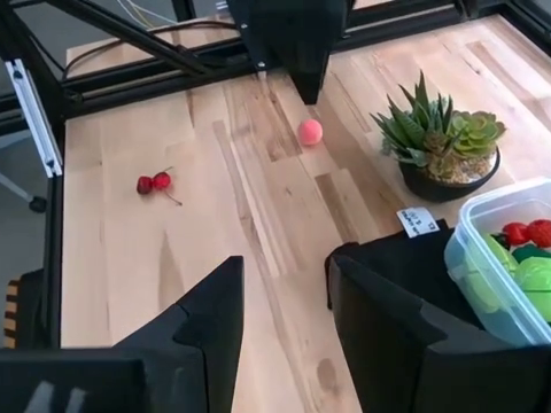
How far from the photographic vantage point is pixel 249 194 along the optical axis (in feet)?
1.510

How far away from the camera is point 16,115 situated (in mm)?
533

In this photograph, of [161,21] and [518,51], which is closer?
[518,51]

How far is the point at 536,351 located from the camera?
0.039 metres

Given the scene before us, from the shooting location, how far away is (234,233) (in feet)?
1.412

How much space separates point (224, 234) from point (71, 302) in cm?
18.1

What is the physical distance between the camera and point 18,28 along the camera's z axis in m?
0.438

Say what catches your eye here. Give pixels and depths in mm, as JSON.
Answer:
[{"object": "light green ball", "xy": [546, 286], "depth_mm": 304}, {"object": "pink ball", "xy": [310, 131], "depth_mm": 484}]

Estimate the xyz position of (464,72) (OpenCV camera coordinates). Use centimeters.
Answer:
(28.0, -19.9, 56.5)

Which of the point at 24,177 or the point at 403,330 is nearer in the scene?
the point at 403,330

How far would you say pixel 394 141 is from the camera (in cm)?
39.5

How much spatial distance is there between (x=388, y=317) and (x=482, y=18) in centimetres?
73.4

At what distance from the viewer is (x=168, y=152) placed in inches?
19.79

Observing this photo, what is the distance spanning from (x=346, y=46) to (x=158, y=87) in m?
0.302

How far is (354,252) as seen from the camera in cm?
38.1

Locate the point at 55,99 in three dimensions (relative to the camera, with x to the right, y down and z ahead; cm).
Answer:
(-31.7, -15.4, 51.6)

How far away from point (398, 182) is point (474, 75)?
0.795 ft

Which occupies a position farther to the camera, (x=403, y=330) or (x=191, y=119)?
(x=191, y=119)
